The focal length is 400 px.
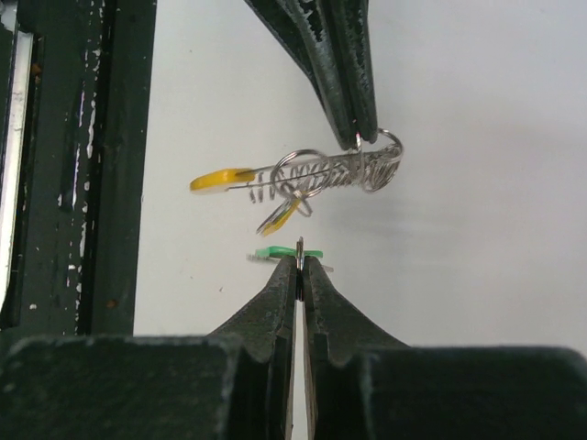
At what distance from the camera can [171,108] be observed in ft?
1.128

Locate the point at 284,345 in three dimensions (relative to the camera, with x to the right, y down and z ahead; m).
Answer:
(-0.002, 0.023, 0.073)

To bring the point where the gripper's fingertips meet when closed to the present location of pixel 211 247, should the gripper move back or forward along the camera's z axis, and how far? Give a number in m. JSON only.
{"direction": "forward", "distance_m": 0.195}

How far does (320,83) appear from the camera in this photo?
0.116 metres

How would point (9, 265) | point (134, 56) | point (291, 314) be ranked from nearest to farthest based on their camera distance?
point (291, 314), point (9, 265), point (134, 56)

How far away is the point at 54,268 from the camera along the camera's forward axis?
30.6cm

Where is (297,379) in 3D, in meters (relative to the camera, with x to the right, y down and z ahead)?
(0.001, 0.029, 0.071)

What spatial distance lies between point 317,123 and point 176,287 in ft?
0.655

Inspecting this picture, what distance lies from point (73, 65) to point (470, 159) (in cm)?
39.6

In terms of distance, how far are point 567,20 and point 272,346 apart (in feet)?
2.032

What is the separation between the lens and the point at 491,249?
1.415 ft

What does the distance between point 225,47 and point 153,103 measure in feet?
0.277

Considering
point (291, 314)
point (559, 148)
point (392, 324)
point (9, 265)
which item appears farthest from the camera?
point (559, 148)

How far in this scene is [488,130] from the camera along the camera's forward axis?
1.451 feet

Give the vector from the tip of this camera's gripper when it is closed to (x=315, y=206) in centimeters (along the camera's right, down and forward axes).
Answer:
(1.8, -3.0, 22.6)

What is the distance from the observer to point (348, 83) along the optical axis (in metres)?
0.114

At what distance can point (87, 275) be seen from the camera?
31.6cm

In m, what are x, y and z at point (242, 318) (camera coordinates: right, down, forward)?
(-0.011, 0.022, 0.088)

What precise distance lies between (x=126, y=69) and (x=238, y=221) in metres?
0.161

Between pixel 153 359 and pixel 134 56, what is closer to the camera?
pixel 153 359

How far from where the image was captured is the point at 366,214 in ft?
1.279

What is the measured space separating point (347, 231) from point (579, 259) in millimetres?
312

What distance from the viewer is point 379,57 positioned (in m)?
0.408

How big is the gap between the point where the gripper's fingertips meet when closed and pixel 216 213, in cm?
21.2

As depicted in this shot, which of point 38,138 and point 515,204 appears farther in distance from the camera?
point 515,204

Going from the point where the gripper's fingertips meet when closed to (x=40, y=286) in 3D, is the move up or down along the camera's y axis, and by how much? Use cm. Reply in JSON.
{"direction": "down", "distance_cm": 3.3}

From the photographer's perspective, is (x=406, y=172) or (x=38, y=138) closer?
(x=38, y=138)
